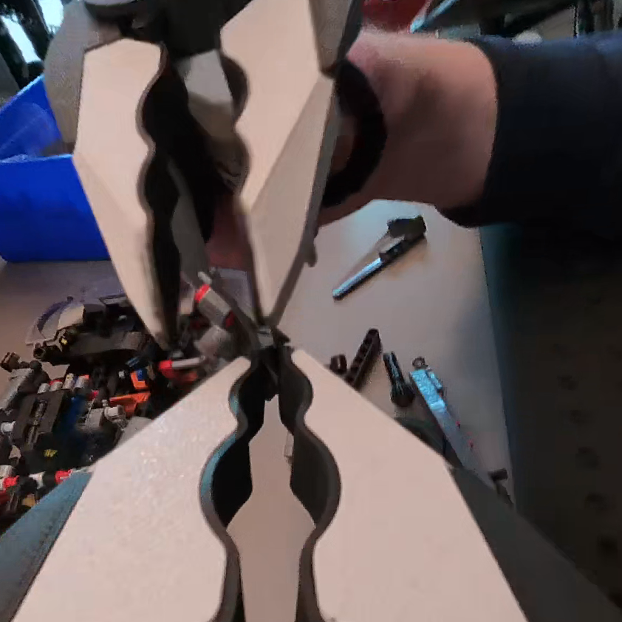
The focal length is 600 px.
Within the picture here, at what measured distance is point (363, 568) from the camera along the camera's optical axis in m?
0.073

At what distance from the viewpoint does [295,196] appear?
0.143m

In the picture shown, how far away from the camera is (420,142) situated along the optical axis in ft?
1.005

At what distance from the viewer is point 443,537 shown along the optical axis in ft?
0.260

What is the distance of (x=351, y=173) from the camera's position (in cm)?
23.9

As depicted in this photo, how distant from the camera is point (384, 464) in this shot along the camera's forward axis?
0.308 ft

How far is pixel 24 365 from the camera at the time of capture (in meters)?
0.373

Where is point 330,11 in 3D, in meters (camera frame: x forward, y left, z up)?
(0.170, -0.004, 0.074)

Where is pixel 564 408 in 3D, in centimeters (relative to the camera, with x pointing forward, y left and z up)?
(27.6, -11.5, -4.7)

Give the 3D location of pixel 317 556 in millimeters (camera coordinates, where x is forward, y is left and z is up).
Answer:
(75, -1, -33)

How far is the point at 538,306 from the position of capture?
333 mm

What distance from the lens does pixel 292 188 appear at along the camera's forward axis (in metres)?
0.143
